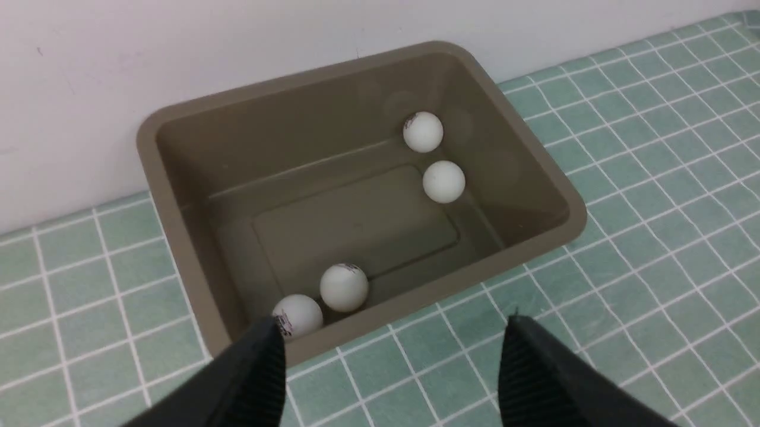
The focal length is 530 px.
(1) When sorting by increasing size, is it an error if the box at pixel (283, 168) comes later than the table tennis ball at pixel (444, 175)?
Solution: no
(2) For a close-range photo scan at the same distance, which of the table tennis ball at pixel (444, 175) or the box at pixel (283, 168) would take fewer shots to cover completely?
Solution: the table tennis ball
